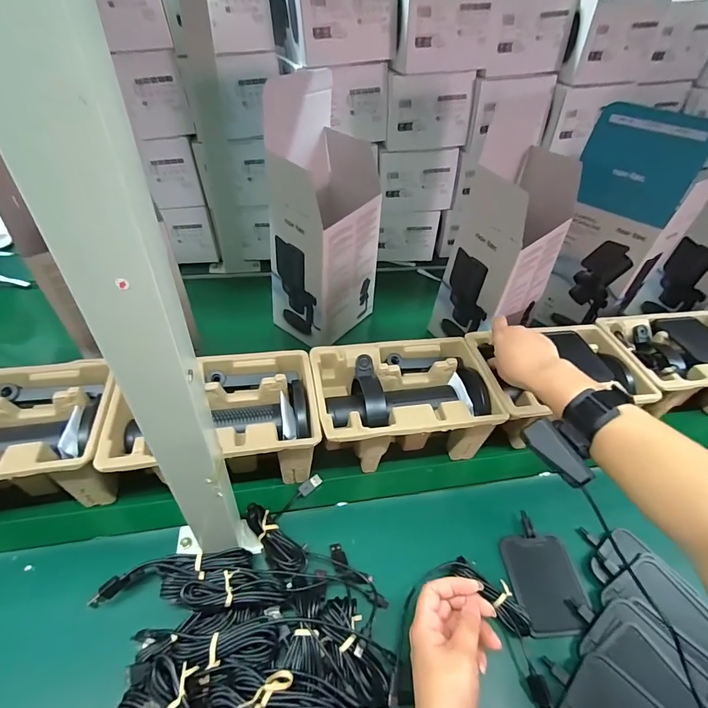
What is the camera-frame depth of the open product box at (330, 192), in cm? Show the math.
Edge pixels: (317, 68), (331, 345)
True span across the line of sight ≈ 41.3 cm
Span in the image = √((331 − 317)² + (345 − 68)²) = 277 px
Focal length ≈ 400 px
Distance = focal length × true span ÷ span in the image = 400 × 41.3 ÷ 277 = 59.6 cm
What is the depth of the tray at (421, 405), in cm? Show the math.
Edge pixels: (318, 413), (509, 413)
True span across the line of sight ≈ 25.7 cm
Span in the image = 509 − 318 = 191 px
Distance = focal length × true span ÷ span in the image = 400 × 25.7 ÷ 191 = 53.8 cm
